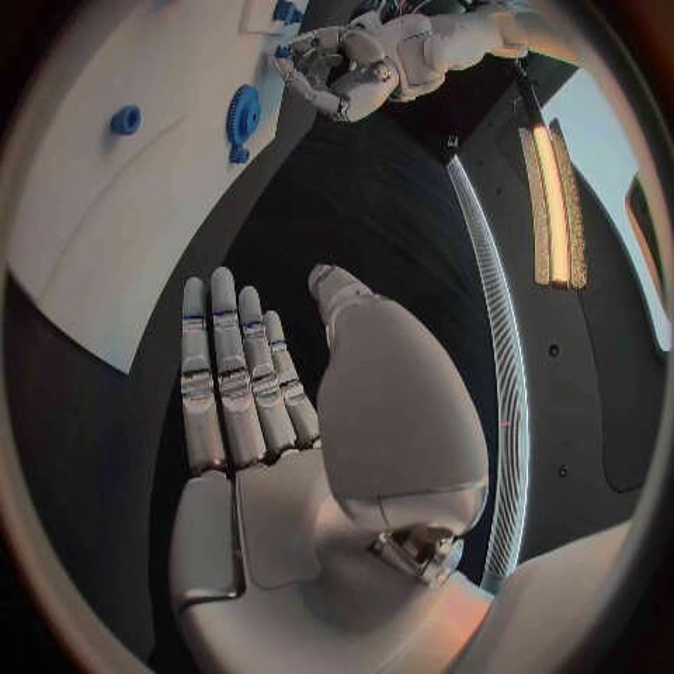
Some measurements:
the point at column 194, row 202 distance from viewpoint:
15.2 centimeters
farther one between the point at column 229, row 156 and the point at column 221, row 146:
the point at column 229, row 156
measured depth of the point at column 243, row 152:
18.1 centimeters
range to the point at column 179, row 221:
13.8 centimeters
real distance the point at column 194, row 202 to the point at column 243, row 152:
8.5 centimeters
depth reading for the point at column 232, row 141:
16.1 centimeters
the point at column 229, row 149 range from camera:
16.9 centimeters
